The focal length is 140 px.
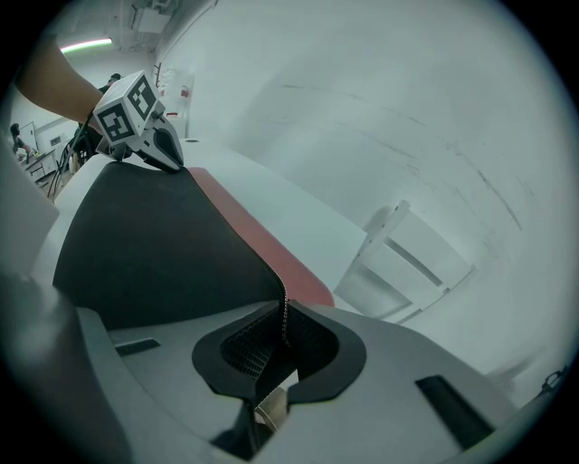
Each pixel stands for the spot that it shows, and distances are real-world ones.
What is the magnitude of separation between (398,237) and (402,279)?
0.505 feet

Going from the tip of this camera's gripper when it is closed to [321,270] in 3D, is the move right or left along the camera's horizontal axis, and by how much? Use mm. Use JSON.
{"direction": "right", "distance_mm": 49}

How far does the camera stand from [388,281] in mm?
390

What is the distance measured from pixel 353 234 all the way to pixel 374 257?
216 mm

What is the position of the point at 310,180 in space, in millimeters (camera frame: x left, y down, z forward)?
(-81, -194, 494)

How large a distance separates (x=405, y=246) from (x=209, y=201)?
0.489m

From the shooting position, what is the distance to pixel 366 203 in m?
0.411

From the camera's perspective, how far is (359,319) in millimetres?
73

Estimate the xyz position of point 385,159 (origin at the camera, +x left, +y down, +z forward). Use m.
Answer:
(-0.284, -0.215, 0.324)

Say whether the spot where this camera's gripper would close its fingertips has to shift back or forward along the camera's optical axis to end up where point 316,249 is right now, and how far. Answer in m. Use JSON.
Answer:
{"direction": "forward", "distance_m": 0.094}

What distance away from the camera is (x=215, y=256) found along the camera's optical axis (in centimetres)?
12.9

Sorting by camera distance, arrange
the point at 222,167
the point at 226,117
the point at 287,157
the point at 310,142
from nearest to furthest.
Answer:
1. the point at 222,167
2. the point at 310,142
3. the point at 287,157
4. the point at 226,117

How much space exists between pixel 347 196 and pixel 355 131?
21.0 centimetres

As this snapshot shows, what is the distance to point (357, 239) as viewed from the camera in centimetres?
25.3

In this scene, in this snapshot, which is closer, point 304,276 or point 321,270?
point 304,276

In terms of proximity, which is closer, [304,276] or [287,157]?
[304,276]

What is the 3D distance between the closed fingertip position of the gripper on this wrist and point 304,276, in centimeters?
4.8

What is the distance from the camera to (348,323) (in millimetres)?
70

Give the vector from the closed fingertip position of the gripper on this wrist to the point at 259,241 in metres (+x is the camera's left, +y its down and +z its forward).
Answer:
(0.031, -0.041, 0.062)

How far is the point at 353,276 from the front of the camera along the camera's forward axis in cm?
51.2

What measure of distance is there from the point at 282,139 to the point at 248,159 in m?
0.179

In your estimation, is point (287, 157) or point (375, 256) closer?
point (375, 256)

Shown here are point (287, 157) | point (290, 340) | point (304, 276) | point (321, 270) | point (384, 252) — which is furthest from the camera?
point (287, 157)

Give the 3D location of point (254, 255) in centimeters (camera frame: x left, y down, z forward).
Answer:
(3.7, 2.4, 14.1)

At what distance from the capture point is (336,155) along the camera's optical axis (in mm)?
406

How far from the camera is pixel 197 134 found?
0.811 m

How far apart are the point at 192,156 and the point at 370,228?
63.9 cm
